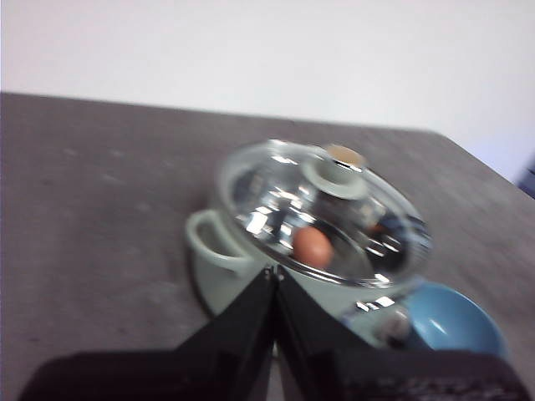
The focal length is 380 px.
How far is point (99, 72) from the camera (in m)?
0.726
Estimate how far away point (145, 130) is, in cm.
70.0
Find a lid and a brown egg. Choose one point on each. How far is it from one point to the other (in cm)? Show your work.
Lid: pixel (281, 188), depth ≈ 49.0 cm
Brown egg: pixel (313, 248), depth ≈ 44.0 cm
Gap in the image plane ≈ 8.0 cm
Depth gap = 49.0 - 44.0 = 5.0 cm
Distance = sqrt(gap in the image plane^2 + depth gap^2) = sqrt(8.0^2 + 5.0^2) = 9.4 cm
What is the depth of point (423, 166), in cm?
89.7
